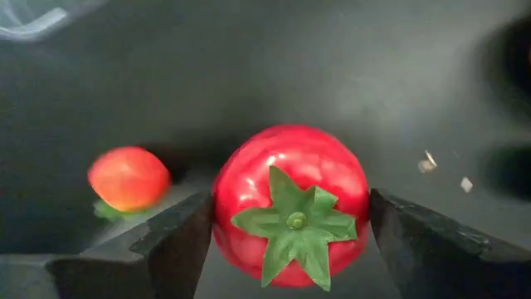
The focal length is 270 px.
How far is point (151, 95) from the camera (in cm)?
14.6
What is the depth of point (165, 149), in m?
0.150
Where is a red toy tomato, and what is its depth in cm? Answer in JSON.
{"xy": [290, 191], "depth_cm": 9.0}
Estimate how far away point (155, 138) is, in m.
0.149
